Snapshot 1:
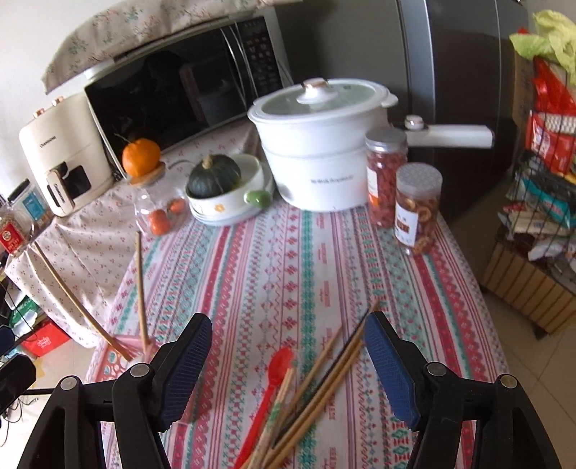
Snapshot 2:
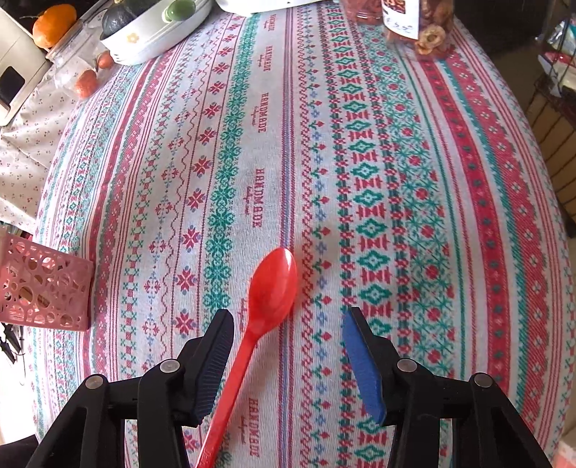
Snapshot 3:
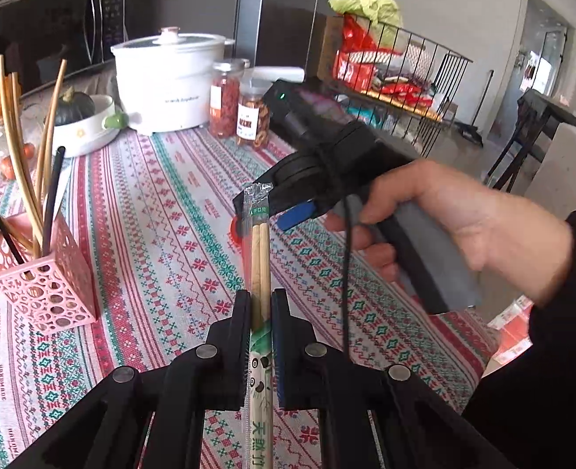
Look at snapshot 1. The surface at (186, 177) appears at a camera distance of 0.535 m.
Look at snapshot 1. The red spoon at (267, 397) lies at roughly 0.256 m from the camera.
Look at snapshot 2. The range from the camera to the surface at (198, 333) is 0.154 m.
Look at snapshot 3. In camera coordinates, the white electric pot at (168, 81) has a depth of 0.383 m.
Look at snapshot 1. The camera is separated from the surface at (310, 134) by 0.345 m.
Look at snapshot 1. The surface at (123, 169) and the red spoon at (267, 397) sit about 0.574 m from each other.
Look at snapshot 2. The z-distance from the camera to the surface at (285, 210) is 0.159 m.
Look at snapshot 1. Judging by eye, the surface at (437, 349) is 0.250 m from the camera.
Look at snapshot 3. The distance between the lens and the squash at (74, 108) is 0.329 m.
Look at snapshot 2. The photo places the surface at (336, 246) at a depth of 0.145 m.
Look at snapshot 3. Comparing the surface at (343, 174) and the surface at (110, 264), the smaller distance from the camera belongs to the surface at (343, 174).
